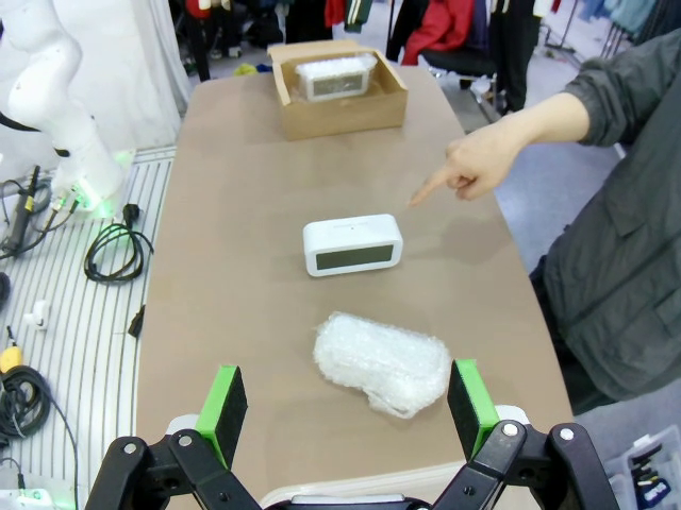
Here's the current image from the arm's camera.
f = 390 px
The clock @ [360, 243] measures 78 mm across.
